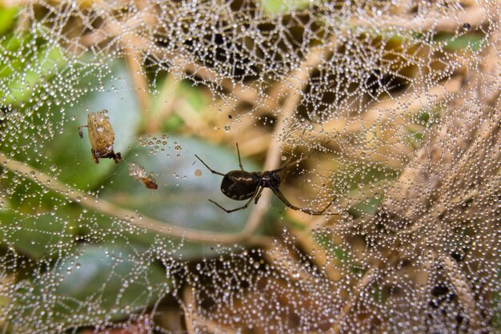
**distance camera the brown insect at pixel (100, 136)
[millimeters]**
63 millimeters from the camera.

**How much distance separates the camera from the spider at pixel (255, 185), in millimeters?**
Maybe 64 millimeters.

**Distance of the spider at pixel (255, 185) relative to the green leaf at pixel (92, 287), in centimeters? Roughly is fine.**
It comes to 2 centimeters.

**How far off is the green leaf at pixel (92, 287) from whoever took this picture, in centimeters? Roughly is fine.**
Depth: 6 centimeters.

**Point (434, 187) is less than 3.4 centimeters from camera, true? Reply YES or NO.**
NO.

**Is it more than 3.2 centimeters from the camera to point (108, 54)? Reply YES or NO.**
YES.

